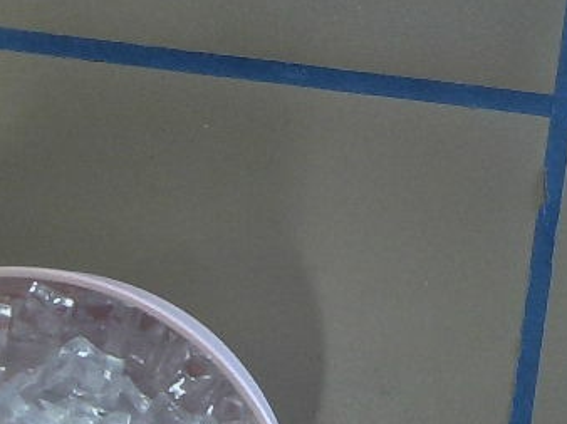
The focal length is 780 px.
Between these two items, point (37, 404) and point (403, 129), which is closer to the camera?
point (37, 404)

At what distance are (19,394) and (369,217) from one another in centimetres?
16.3

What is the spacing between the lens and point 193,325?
278 millimetres

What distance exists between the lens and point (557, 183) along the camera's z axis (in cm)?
34.3

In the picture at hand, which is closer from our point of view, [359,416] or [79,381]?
[79,381]

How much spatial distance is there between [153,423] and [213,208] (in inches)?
3.83

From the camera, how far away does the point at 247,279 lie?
1.185 ft

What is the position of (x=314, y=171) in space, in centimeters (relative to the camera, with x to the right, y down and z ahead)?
(1.4, -1.8, 35.4)

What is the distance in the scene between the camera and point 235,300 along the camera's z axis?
1.190 ft

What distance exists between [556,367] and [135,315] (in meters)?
0.19

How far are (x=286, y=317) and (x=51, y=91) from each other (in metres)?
0.15

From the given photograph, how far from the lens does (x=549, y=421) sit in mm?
353

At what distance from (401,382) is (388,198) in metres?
0.09

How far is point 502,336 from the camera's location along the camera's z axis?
1.154ft

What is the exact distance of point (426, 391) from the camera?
0.36 meters

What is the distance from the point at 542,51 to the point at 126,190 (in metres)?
0.20

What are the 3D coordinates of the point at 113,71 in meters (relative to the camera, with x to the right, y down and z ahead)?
(-0.078, -0.065, 0.359)

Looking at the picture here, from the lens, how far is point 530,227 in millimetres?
346

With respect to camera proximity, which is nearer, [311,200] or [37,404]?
[37,404]

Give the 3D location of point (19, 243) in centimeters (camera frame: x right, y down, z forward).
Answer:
(-12.1, 1.4, 37.1)

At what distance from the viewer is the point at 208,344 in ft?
0.88
